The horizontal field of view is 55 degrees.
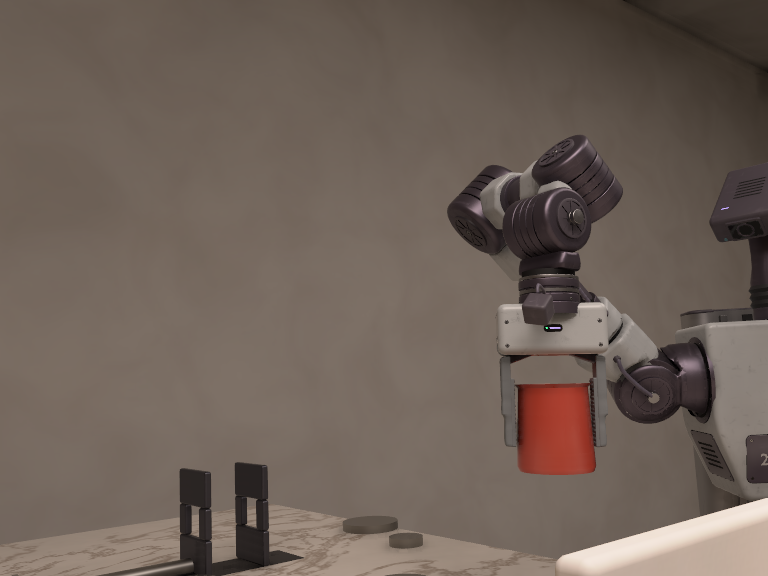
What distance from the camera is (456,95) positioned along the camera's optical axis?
11.555 feet

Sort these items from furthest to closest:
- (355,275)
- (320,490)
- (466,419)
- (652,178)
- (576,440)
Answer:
(652,178)
(466,419)
(355,275)
(320,490)
(576,440)

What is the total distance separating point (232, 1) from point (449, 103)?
114.0 cm

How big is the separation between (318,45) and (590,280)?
6.389ft

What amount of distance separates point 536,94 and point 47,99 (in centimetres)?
249.7

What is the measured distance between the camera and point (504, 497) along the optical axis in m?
3.37

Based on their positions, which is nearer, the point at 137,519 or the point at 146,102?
the point at 137,519

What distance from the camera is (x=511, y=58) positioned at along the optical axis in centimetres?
382.1

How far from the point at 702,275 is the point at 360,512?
3023 millimetres

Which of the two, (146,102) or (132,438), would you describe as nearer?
(132,438)

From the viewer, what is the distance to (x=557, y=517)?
11.732 feet

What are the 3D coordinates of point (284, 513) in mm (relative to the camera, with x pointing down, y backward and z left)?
(517, -1683, 228)

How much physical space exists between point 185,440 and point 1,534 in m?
0.60

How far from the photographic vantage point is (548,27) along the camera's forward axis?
159.85 inches

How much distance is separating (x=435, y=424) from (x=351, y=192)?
3.462 feet

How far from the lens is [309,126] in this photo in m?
2.96

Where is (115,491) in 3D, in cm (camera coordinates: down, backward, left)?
(63.9, -230.3, 84.3)

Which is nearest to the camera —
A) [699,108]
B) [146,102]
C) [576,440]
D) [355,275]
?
[576,440]

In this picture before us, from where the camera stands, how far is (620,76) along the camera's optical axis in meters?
4.46

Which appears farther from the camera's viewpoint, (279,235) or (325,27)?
(325,27)

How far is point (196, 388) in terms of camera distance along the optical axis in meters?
2.51

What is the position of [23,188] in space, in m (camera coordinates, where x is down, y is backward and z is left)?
(-0.305, -2.252, 1.107)

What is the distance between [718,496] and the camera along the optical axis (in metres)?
1.21
